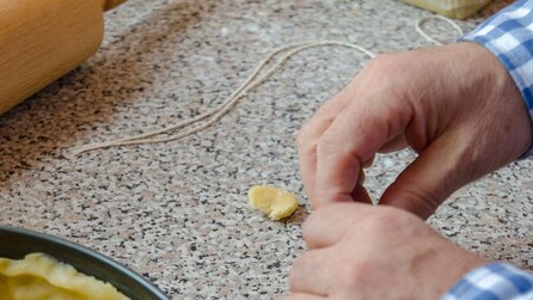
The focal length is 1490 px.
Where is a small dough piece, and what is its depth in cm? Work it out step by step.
Position in the image: (273, 201)
Opposite edges: (249, 193), (296, 208)
Apparent span = √((296 - 249)² + (208 - 193)²) = 49 px
True span ≈ 2.6 cm
Depth = focal length · true span / apparent span = 1490 · 2.6 / 49 = 79.1 cm
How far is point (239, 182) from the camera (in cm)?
79.0
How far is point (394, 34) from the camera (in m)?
0.91
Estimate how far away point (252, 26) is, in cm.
92.4
